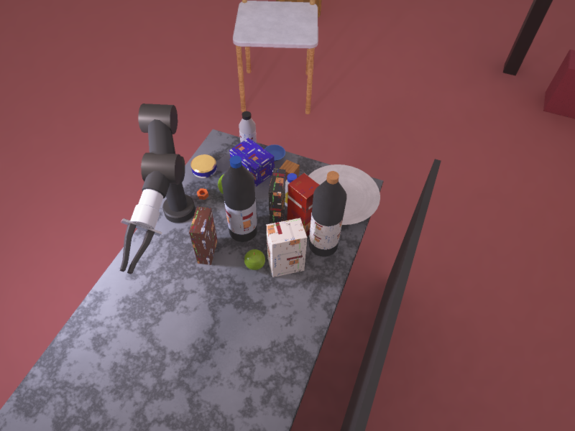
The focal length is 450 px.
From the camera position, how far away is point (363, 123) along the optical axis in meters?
2.617

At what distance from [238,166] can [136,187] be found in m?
1.313

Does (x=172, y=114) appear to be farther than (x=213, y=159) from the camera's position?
No

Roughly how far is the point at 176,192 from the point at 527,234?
170.2 centimetres

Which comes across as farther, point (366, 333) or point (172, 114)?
point (366, 333)

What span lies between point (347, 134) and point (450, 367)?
1353 mm

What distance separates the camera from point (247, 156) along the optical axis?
1474 mm

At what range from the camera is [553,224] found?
2.197m

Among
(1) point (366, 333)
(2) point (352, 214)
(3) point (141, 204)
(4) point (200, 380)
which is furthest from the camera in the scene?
(1) point (366, 333)

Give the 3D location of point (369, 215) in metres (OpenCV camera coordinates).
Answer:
(0.258, 0.001, 1.412)

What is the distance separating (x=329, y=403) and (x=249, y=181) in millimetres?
960

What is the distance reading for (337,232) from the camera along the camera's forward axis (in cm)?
126.4

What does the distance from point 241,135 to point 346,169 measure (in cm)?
37.3

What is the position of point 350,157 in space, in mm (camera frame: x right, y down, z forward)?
(342, -314, 2450)

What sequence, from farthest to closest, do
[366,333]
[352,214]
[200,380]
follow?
[366,333]
[352,214]
[200,380]

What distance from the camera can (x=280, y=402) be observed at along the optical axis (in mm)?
1092

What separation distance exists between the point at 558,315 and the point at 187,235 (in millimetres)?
1582

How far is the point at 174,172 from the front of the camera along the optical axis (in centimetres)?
107.4

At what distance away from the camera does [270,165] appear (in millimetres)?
1496

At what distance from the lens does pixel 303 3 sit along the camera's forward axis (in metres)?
2.531

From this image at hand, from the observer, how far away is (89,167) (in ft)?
7.795

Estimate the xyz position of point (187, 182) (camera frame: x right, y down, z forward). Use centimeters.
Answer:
(-33.6, -11.0, 151.3)
